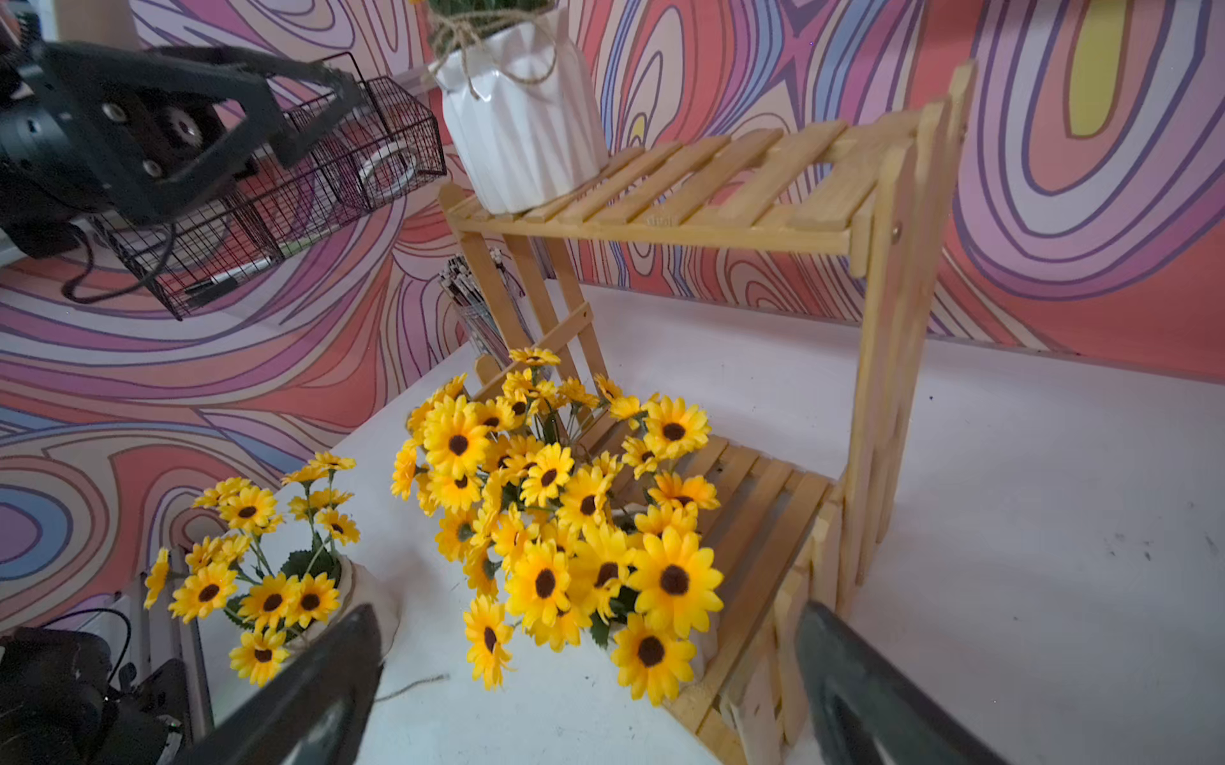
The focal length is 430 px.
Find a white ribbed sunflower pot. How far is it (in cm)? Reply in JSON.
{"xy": [525, 131], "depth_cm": 23.7}
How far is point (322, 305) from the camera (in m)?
0.662
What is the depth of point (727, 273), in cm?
64.9
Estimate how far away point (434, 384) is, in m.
0.714
